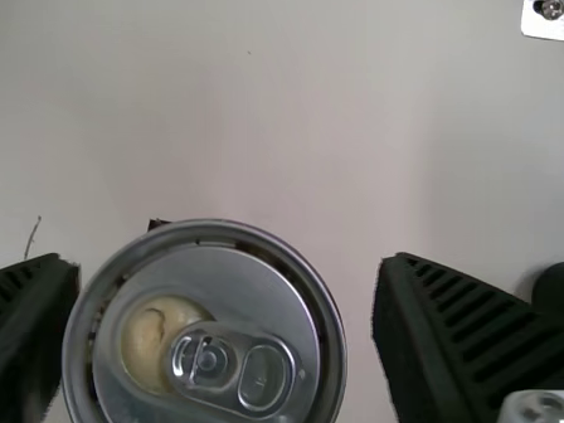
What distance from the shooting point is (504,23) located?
269 millimetres

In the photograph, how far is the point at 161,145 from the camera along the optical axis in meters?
0.247

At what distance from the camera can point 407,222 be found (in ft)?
0.832

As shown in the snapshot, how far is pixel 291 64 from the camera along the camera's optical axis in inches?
10.13

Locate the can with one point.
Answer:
(205,364)

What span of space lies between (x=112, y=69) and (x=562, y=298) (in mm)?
246

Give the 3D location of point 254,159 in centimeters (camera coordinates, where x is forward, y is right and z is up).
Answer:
(25.0, -1.4, 2.6)

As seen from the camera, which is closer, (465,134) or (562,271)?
(562,271)

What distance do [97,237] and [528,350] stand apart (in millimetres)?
206

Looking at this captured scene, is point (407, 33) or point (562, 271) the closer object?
point (562, 271)

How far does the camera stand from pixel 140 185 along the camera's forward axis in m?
0.244

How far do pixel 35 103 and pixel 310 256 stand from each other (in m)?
0.159

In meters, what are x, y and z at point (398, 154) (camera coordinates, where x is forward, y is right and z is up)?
(0.257, 0.060, 0.029)

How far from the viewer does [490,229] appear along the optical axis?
0.842 feet

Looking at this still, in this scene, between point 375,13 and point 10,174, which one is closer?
point 10,174

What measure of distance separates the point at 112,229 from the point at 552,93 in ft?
0.788

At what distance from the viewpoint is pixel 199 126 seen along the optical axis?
0.820 ft

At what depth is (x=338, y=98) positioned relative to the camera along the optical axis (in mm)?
257
